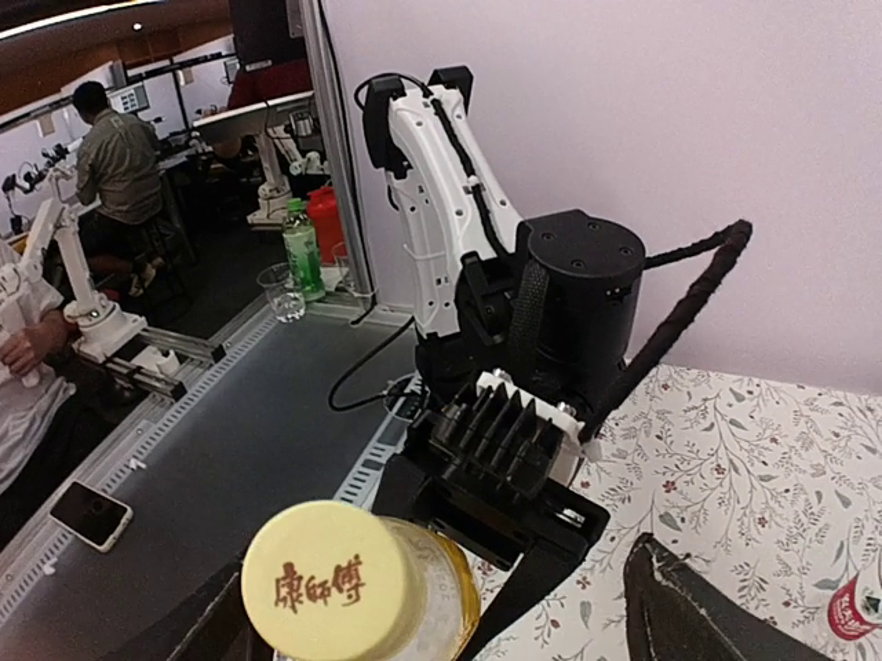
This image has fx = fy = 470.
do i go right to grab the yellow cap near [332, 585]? No
